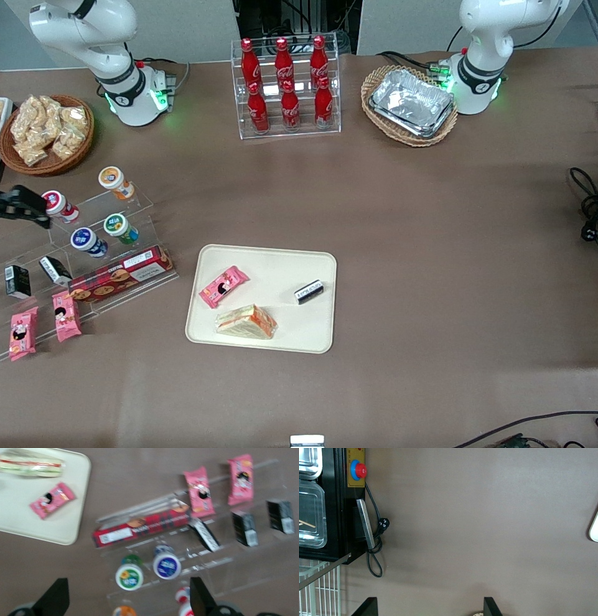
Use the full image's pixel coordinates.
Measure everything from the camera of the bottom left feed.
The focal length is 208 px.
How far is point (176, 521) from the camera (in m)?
0.480
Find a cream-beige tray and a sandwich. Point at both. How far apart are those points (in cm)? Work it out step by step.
Cream-beige tray: at (2, 514), depth ≈ 60.0 cm
Sandwich: at (30, 464), depth ≈ 57.2 cm
Offset across the image ≈ 17.2 cm
Depth offset = 60.0 - 57.2 = 2.8 cm
Straight-line distance = sqrt(offset across the image^2 + depth offset^2) = sqrt(17.2^2 + 2.8^2) = 17.4 cm
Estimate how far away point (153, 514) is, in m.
0.480
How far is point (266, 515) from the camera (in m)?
0.584
